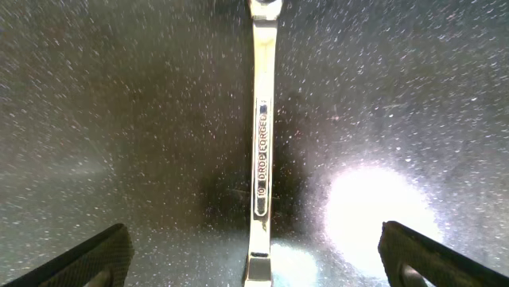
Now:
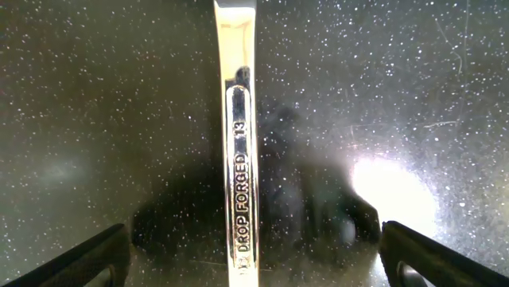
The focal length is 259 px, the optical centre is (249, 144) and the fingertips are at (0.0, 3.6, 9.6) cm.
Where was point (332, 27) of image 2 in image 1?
[323, 43]
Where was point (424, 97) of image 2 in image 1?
[382, 88]
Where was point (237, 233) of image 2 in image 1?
[258, 166]
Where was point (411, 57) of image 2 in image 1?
[374, 63]
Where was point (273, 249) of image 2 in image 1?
[281, 184]
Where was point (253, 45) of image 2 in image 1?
[274, 53]
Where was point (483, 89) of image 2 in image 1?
[421, 85]
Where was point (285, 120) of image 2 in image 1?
[291, 99]
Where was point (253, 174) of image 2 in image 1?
[270, 130]
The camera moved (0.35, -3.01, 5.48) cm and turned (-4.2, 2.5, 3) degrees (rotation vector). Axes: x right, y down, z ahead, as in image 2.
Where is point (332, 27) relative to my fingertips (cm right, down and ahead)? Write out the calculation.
In image 1: (323, 43)
Lens distortion: small
With the camera's turn undone = (323, 43) rotated by (4.2, -2.5, -3) degrees = (307, 18)
Parallax in x = 307 - 332 = -25 px
Pixels from centre = 307 - 249 = 58 px
Depth = (focal length · move right - pixels from centre · move ahead) / parallax = (259 · 0.35 - 58 · 5.48) / (-25) = (90.65 - 317.84) / (-25) = -227.19 / (-25) = 9.1 cm
Right of the camera = (x - centre x) · depth / focal length = (332 - 249) · 9.1 / 259 = 2.9 cm
Down from the camera = (y - centre y) · depth / focal length = (27 - 144) · 9.1 / 259 = -4.1 cm
From the fingertips = (right, down, depth) - fingertips = (2.9, -4.1, 9.1) - (0.0, 3.6, 9.6) = (2.9, -7.7, -0.5) cm
Would the fingertips close on that exact spot? no
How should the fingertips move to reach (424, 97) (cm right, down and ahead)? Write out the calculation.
In image 1: (382, 88)
Lens distortion: small
With the camera's turn undone = (382, 88) rotated by (4.2, -2.5, -3) degrees = (367, 63)
Parallax in x = 367 - 424 = -57 px
Pixels from centre = 367 - 249 = 118 px
Depth = (focal length · move right - pixels from centre · move ahead) / parallax = (259 · 0.35 - 118 · 5.48) / (-57) = (90.65 - 646.64) / (-57) = -555.99 / (-57) = 9.8 cm
Right of the camera = (x - centre x) · depth / focal length = (424 - 249) · 9.8 / 259 = 6.6 cm
Down from the camera = (y - centre y) · depth / focal length = (97 - 144) · 9.8 / 259 = -1.8 cm
From the fingertips = (right, down, depth) - fingertips = (6.6, -1.8, 9.8) - (0.0, 3.6, 9.6) = (6.6, -5.4, 0.2) cm
Would the fingertips close on that exact spot? no
